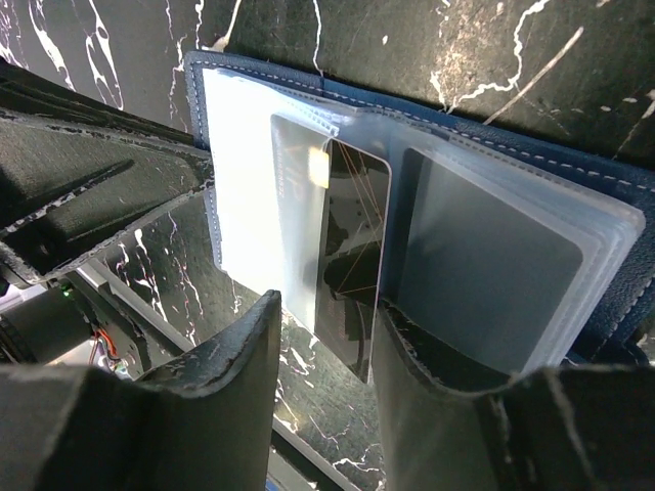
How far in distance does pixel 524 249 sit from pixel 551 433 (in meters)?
0.07

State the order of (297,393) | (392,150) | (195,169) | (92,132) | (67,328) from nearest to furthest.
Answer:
(392,150)
(92,132)
(195,169)
(297,393)
(67,328)

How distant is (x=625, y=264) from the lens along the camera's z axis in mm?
97

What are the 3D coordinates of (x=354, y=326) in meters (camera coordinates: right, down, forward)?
(0.008, 0.028, 0.145)

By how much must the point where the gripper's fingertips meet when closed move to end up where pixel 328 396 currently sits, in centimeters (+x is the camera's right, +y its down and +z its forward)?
(0.0, 5.8, 6.3)

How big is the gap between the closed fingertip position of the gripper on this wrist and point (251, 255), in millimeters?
43

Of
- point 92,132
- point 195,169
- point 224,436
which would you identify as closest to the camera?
point 224,436

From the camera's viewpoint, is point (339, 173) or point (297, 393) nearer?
point (339, 173)

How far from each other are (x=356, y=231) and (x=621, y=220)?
2.64 inches

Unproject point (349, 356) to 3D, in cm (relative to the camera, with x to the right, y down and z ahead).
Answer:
(0.7, 4.1, 15.6)

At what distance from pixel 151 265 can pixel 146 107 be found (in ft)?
0.40

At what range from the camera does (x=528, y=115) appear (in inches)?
3.76

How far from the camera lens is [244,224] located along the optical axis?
16.6cm

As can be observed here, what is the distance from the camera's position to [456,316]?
0.13 m

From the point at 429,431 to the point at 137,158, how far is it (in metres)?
0.14

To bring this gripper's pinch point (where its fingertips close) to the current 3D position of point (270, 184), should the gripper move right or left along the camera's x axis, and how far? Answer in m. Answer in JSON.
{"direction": "left", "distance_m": 0.020}

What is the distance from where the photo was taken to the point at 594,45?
8.2 cm

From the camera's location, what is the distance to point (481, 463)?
0.165ft

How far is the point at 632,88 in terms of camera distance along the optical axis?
8.2 cm

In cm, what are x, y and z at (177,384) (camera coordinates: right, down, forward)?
(-2.6, 2.3, 6.8)

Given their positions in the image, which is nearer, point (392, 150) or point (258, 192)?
point (392, 150)

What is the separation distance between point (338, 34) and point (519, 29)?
0.05 metres

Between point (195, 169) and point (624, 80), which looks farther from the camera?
point (195, 169)

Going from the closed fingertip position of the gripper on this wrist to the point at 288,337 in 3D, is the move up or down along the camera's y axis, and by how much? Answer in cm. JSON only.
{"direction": "down", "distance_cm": 2.6}

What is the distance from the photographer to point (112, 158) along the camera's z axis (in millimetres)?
145

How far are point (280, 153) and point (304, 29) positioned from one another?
0.04 meters

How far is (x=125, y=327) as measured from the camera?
35.9 cm
